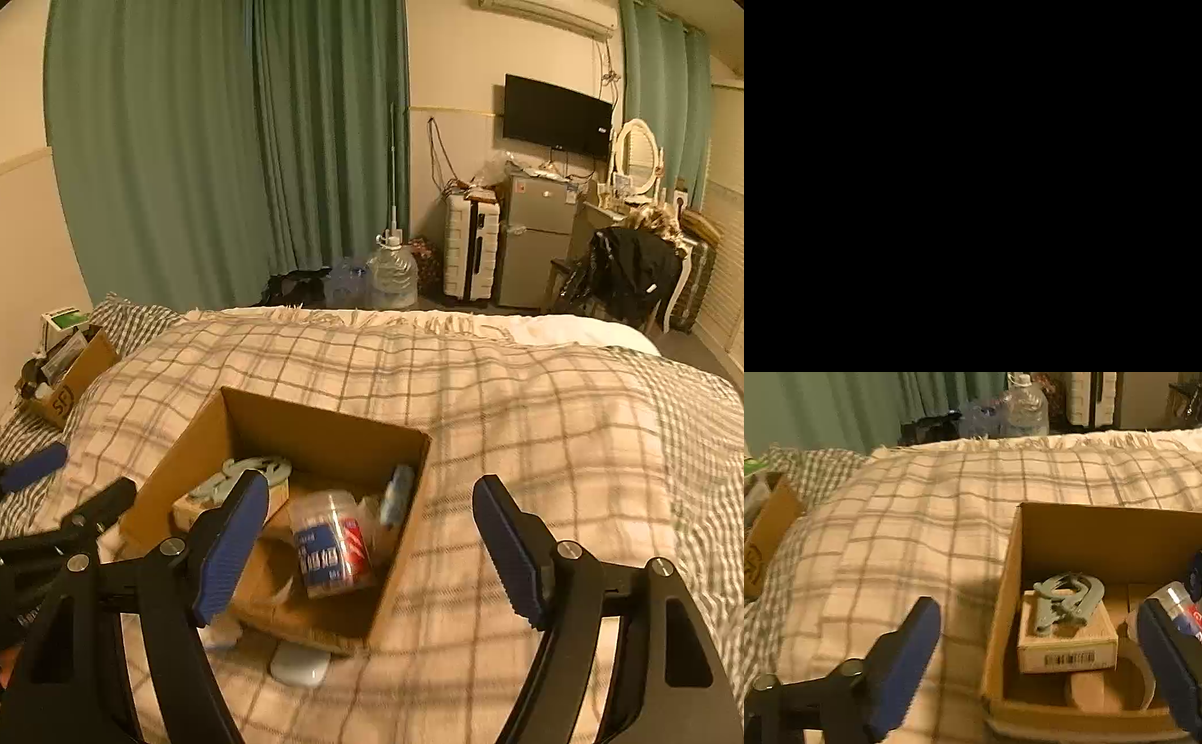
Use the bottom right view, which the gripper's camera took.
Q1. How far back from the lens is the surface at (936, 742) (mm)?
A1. The camera is 226 millimetres from the surface at (936, 742).

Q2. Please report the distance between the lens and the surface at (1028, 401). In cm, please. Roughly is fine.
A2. About 152 centimetres from the camera.

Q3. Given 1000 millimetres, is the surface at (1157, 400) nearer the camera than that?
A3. No.

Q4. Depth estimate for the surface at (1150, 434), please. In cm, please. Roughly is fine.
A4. It's roughly 64 centimetres from the lens.

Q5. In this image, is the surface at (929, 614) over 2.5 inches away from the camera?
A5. Yes.

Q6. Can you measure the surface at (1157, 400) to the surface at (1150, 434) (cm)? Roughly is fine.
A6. Around 141 centimetres.

